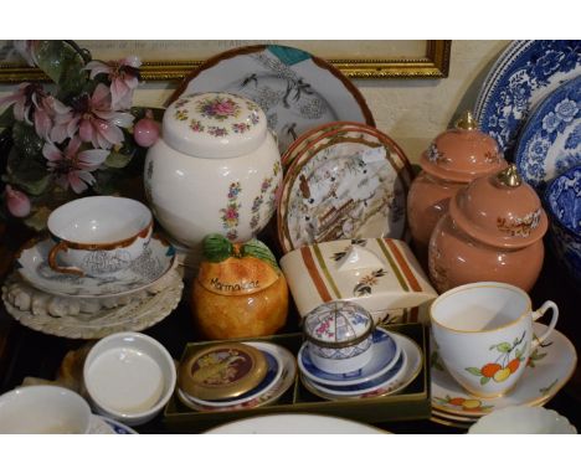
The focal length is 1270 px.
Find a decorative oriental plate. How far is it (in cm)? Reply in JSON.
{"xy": [283, 87], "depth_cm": 143.8}
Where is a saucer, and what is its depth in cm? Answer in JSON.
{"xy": [94, 284], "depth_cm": 128.3}
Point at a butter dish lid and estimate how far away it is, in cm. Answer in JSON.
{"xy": [356, 276], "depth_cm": 131.3}
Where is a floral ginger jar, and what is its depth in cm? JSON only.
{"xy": [212, 169], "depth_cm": 128.5}
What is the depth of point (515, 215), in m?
1.233
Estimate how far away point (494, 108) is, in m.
1.427
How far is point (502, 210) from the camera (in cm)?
123.3
